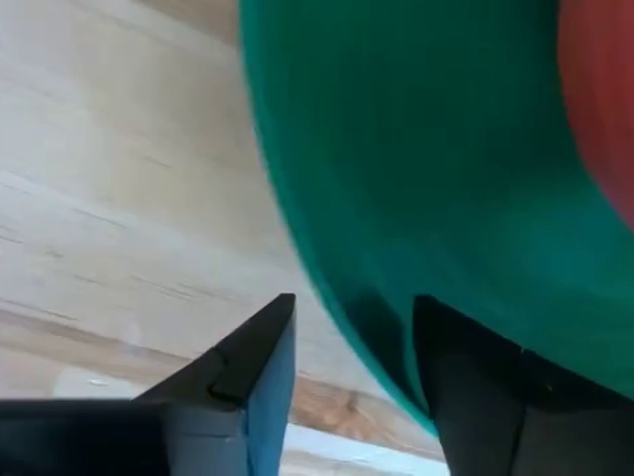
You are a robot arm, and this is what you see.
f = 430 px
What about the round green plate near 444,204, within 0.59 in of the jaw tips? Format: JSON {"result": false}
